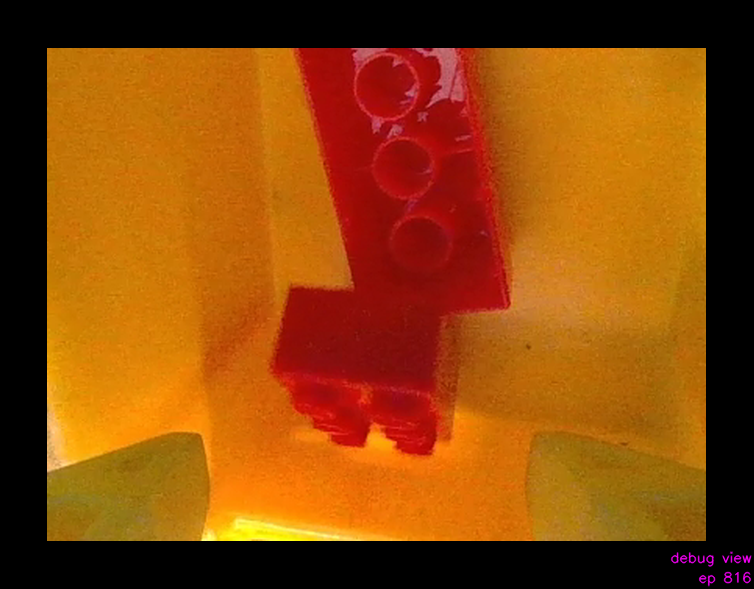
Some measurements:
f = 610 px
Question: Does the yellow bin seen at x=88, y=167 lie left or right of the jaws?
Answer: Left, as far as I can tell.

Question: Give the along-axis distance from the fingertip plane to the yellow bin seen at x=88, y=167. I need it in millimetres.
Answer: 21 mm in the pointing direction.

